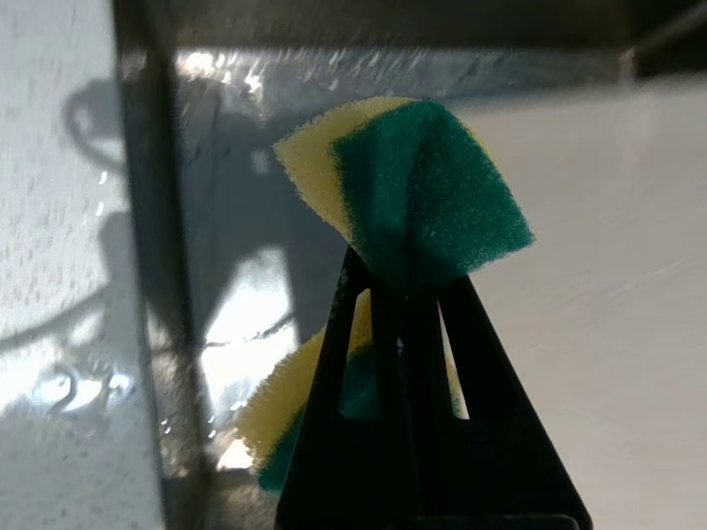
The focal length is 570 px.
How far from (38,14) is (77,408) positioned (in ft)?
0.643

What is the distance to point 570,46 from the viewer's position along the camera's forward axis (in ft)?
1.926

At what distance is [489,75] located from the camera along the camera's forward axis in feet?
1.892

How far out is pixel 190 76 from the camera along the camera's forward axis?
501 mm

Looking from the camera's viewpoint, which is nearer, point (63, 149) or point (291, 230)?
point (63, 149)

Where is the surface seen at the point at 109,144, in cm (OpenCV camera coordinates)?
(-12.4, -6.1, 28.1)

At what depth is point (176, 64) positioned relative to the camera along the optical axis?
495mm

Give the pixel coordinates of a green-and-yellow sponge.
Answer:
(413, 187)

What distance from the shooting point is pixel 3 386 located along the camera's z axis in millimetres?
265

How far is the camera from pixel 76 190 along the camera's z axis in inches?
10.88

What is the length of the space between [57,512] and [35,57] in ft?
0.733

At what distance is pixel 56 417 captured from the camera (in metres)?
0.271

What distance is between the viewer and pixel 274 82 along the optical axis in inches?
20.34

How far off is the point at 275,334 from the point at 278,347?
12mm

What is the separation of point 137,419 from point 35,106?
0.163 metres

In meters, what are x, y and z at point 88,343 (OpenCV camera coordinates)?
(-0.132, 0.039, 0.276)

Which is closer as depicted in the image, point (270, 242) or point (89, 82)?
point (89, 82)
